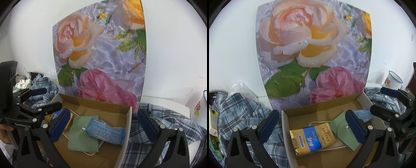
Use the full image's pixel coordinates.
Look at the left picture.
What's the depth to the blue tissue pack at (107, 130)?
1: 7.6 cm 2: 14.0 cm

2

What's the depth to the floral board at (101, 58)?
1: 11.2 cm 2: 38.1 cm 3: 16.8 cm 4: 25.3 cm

3

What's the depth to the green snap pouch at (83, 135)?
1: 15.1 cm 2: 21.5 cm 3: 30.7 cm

1

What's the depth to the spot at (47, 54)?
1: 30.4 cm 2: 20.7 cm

1

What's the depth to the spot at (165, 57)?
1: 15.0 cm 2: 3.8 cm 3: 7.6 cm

1

